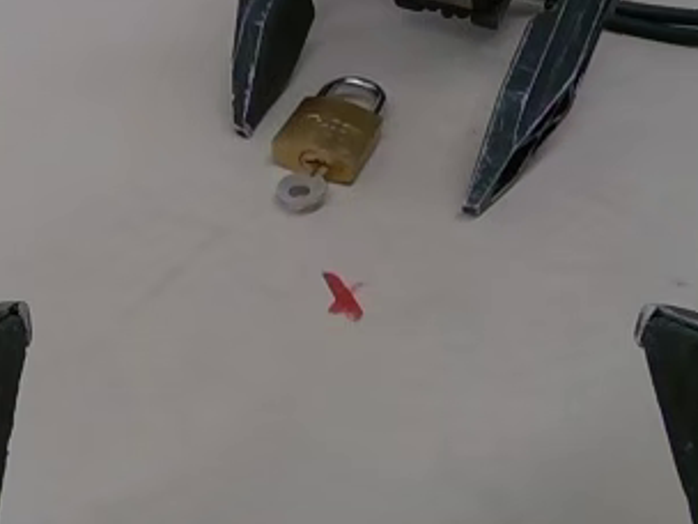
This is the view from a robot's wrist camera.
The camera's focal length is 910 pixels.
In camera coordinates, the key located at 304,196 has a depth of 24.1 cm.
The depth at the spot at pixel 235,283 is 21.7 cm.
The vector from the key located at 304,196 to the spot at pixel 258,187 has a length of 1.3 cm.
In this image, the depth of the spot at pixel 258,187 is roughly 24.2 cm.
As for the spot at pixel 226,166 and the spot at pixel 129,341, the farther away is the spot at pixel 226,166.
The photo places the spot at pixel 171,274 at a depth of 21.8 cm.
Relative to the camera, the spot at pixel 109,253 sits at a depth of 22.2 cm.
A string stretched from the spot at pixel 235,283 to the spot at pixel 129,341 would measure 3.0 cm.
